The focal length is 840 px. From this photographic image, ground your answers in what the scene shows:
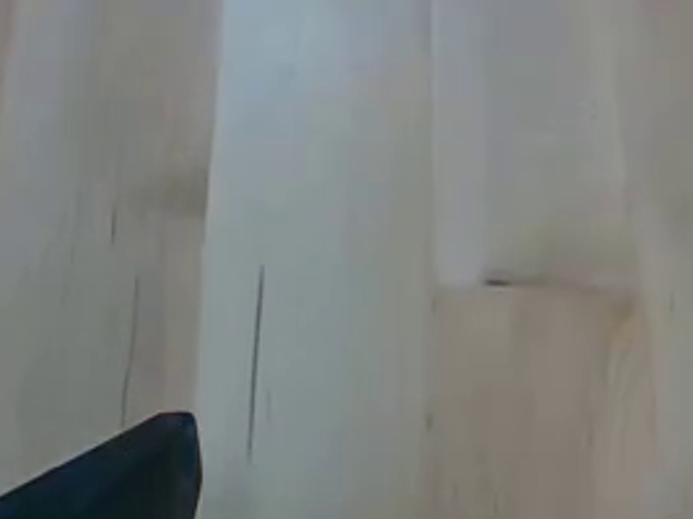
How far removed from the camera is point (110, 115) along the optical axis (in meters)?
0.182

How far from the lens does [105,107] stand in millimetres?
182

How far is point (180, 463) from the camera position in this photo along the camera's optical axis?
0.101 meters

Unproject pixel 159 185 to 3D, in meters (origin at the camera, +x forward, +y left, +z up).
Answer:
(0.176, 0.037, 0.015)

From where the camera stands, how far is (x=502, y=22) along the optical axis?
194 millimetres

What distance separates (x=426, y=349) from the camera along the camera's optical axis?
165 mm

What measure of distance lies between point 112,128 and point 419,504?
98 mm

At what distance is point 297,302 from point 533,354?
0.156ft

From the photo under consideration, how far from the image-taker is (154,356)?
0.163m

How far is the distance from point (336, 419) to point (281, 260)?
3.4 cm

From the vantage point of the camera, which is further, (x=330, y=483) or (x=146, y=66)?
(x=146, y=66)

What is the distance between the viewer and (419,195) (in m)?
0.177

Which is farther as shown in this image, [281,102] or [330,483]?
[281,102]

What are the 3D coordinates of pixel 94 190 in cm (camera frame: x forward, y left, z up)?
(17.5, 5.0, 1.3)

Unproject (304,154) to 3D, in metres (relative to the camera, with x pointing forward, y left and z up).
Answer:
(0.180, 0.008, 0.022)

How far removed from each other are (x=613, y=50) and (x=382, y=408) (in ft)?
0.326

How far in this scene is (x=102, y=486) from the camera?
3.34 inches

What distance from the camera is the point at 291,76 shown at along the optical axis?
18.7 centimetres

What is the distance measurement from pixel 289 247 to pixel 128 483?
8.9 centimetres

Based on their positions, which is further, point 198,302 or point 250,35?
point 250,35

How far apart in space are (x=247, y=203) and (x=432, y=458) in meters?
0.063
